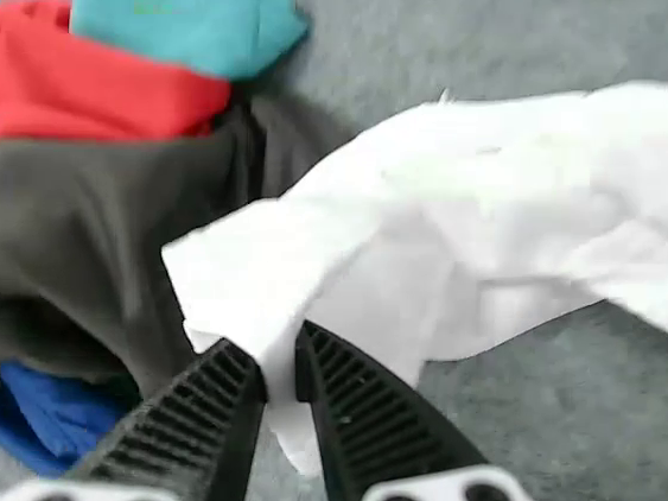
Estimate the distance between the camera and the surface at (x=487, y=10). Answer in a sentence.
The distance from the camera to the surface at (x=487, y=10) is 269 mm.

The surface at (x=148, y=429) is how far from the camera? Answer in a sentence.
The surface at (x=148, y=429) lies at roughly 90 mm from the camera.

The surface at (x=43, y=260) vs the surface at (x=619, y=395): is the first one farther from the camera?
No.

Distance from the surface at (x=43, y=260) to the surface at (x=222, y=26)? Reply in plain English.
Straight-line distance, the surface at (x=222, y=26) to the surface at (x=43, y=260): 136 mm.

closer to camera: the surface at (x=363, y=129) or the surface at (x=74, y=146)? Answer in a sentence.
Between the surface at (x=363, y=129) and the surface at (x=74, y=146), the one closer to the camera is the surface at (x=74, y=146).

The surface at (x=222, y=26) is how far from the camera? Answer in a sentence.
The z-distance from the camera to the surface at (x=222, y=26) is 251 mm.

